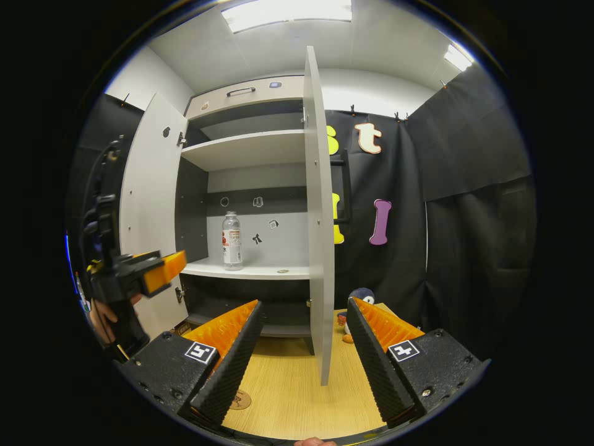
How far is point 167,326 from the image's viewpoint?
392 millimetres

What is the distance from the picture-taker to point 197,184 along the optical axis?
71.7cm

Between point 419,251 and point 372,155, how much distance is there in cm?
70.4

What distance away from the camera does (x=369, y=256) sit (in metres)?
0.947

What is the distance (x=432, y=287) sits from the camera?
826 millimetres

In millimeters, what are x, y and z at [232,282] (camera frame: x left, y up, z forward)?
(307, -316, 813)

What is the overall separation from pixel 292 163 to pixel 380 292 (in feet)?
3.004

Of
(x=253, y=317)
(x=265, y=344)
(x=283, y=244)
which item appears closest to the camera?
(x=253, y=317)

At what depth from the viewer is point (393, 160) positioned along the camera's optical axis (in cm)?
94.9

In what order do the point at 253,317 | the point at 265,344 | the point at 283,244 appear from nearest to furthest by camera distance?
1. the point at 253,317
2. the point at 265,344
3. the point at 283,244

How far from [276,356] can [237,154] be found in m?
0.813

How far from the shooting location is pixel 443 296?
2.372ft

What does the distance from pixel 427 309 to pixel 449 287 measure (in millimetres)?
258

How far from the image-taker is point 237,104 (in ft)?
1.669

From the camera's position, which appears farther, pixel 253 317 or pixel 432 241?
pixel 432 241

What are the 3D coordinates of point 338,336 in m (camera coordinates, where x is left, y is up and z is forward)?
(-0.153, -0.462, 0.549)

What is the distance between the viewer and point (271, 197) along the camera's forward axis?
2.646ft

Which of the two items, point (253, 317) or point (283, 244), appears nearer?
point (253, 317)

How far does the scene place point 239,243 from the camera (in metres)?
0.606

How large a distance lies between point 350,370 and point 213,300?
25.64 inches

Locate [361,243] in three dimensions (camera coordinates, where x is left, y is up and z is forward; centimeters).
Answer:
(-34.2, -12.0, 94.9)

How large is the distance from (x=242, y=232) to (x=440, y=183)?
43.08 inches
